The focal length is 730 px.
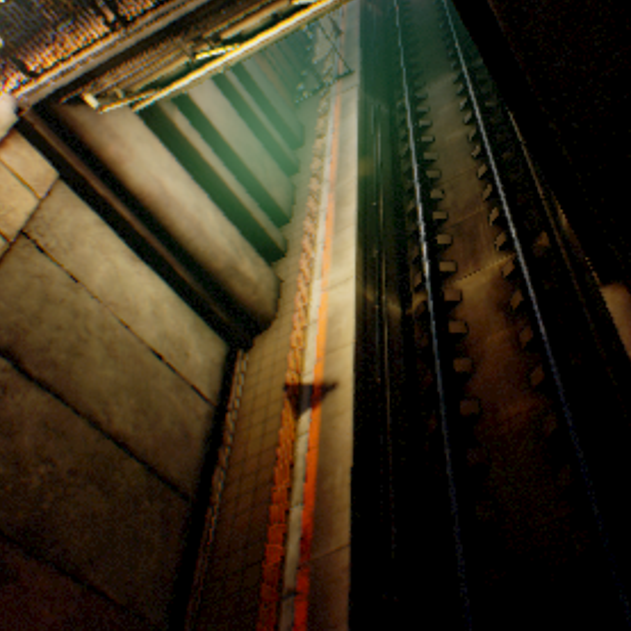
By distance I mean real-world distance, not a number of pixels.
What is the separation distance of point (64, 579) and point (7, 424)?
2.01 m

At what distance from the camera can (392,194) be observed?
19.1 m

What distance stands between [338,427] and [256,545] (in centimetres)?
206

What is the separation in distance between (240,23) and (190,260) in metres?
4.53

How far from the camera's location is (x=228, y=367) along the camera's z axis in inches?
594

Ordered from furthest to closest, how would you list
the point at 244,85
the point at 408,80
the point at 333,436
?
the point at 408,80 > the point at 244,85 > the point at 333,436

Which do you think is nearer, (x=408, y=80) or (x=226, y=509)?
(x=226, y=509)

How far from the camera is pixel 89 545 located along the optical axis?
10.7m

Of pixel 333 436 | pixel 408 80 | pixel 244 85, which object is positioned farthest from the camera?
pixel 408 80

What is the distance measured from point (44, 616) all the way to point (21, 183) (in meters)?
6.15

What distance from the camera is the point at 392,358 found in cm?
1429

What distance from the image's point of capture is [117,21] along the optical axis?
11.8 meters

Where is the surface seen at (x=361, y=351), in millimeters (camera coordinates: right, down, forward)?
(941, 612, 13732)

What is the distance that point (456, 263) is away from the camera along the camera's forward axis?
15485mm

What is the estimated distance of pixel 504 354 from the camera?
42.1ft

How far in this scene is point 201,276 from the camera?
48.7 ft

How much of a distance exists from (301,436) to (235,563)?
211 cm

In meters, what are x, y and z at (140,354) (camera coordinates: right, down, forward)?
(-2.69, 0.53, 13.02)

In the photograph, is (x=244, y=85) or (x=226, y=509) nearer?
(x=226, y=509)

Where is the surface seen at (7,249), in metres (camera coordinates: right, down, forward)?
(-4.17, -1.04, 11.46)

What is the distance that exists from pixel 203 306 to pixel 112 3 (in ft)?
18.9

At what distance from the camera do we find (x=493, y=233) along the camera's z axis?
607 inches
